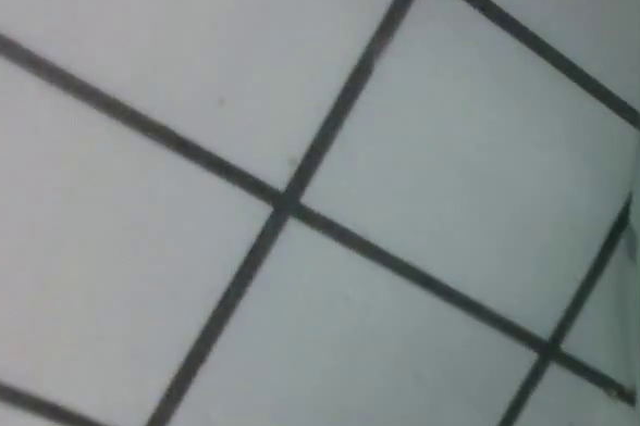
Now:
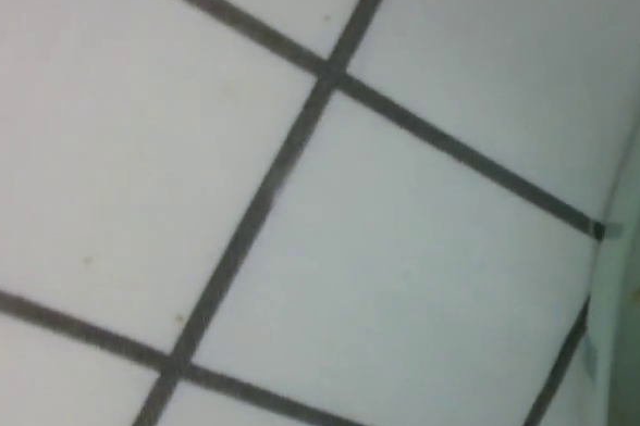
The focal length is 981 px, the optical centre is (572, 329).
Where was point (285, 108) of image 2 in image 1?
out of view
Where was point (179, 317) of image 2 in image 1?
[292, 160]
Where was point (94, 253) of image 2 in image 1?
[225, 96]
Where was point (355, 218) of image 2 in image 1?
[440, 90]
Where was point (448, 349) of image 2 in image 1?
[513, 217]
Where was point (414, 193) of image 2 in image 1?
[490, 74]
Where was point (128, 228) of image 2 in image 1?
[255, 78]
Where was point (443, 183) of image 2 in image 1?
[515, 67]
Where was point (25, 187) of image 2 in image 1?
[175, 32]
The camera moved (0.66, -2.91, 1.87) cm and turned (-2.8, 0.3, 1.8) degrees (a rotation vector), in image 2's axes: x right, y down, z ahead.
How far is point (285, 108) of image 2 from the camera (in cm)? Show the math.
In image 1: out of view, so can't triangulate
Depth ≈ 12.5 cm
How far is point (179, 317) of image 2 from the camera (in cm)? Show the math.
In image 1: (292, 160)
Lens distortion: small
With the camera's turn undone = (292, 160) rotated by (2.8, -0.3, -1.8) degrees = (278, 119)
Shift in y = 119 - 317 = -198 px
Pixels from centre = 119 - 329 = -210 px
Depth = (focal length * move down - pixels from centre * move ahead) / shift = (981 * (-2.91) - (-210) * 1.87) / (-198) = (-2854.71 - (-392.7)) / (-198) = -2462.01 / (-198) = 12.4 cm
